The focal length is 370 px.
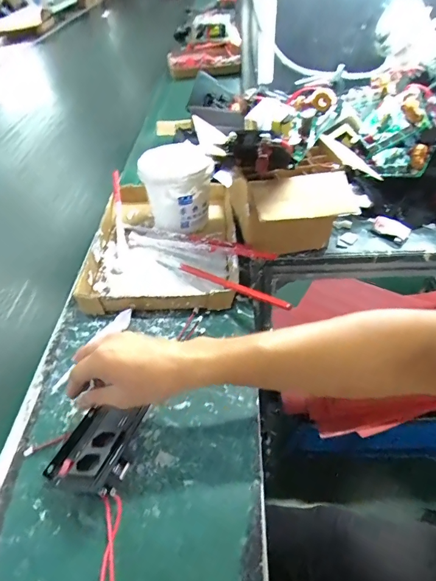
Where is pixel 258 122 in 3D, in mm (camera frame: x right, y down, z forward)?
(63, -260, 566)

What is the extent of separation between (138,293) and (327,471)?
0.82 m

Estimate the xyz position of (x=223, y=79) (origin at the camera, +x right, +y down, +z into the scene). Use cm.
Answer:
(2.2, -78.6, 136.3)

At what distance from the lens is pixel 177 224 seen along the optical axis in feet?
2.17

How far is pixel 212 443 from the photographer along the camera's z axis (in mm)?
403

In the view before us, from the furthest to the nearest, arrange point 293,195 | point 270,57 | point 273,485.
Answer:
point 273,485 → point 270,57 → point 293,195

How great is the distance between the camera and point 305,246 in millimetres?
593

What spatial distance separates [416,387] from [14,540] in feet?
1.33

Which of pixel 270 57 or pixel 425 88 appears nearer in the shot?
pixel 425 88

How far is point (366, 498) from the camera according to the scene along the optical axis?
3.359 ft

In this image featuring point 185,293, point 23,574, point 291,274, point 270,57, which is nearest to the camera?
point 23,574

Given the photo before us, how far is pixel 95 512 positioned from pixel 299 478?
85.8cm

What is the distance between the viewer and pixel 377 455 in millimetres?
988

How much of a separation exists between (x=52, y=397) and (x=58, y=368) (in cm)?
4.4

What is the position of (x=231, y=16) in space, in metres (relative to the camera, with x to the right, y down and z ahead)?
(0.069, -1.440, 1.925)

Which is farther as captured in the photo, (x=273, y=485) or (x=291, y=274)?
(x=273, y=485)

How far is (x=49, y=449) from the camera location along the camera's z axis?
405 millimetres

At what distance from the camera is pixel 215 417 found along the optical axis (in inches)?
16.68

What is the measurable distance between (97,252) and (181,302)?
0.651 ft

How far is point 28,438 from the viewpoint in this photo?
1.371 feet

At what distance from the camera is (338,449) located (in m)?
1.01

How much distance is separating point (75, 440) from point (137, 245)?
34.9 cm
